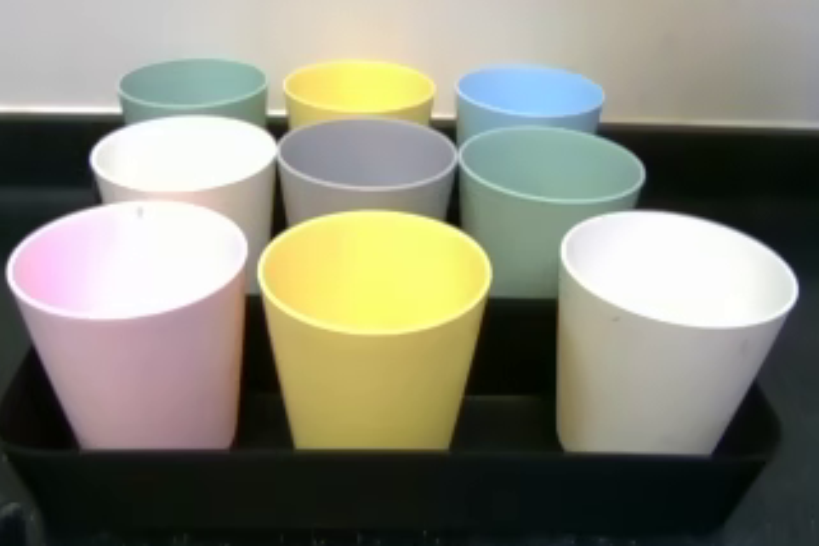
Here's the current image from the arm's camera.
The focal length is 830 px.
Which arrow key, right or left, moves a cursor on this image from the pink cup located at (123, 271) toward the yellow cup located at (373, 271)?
right
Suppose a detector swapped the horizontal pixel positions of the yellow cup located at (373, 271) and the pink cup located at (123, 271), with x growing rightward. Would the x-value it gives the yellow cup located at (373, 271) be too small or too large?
too small
